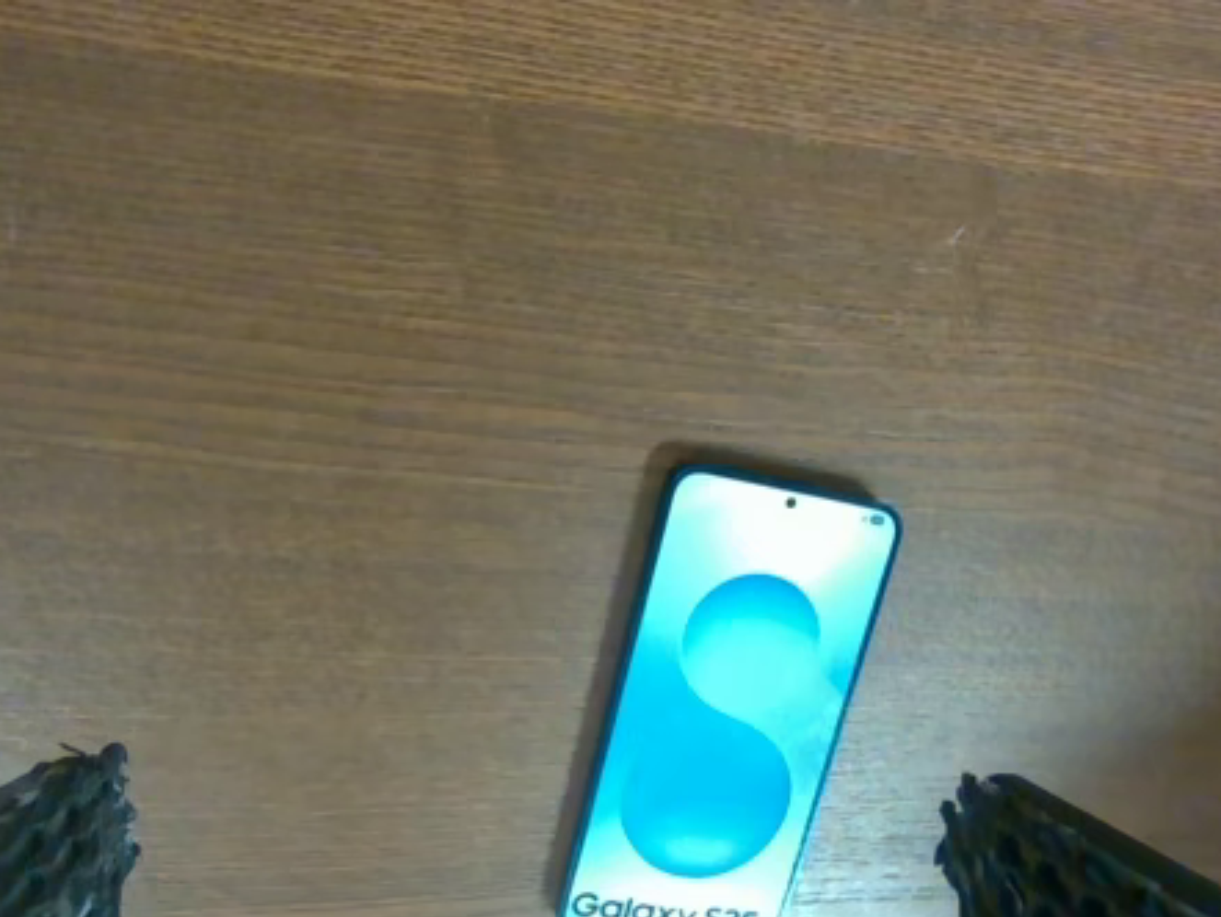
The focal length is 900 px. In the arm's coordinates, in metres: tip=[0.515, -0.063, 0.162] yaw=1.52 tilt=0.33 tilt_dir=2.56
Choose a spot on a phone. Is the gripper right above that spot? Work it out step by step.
Phone: at (772, 548)
Where the gripper would land: (454, 514)
Error right in the image ~ 0.094 m
Error up in the image ~ -0.010 m
Image right, in the arm's axes = (cos(yaw), sin(yaw)) = (cos(1.52), sin(1.52)) = (0.051, 0.999)
Image up, in the arm's axes = (-sin(yaw), cos(yaw)) = (-0.999, 0.051)
Move = error right * image right + error up * image up = 0.094 * (0.051, 0.999) + (-0.010) * (-0.999, 0.051) = (0.015, 0.093) m
Goal = tip + move = (0.515, -0.063) + (0.015, 0.093) = (0.530, 0.030) m
Length of the move = sqrt(0.015**2 + 0.093**2) = 0.094 m
Lined up (within 0.02 m)? 0.094 >= 0.02, so no
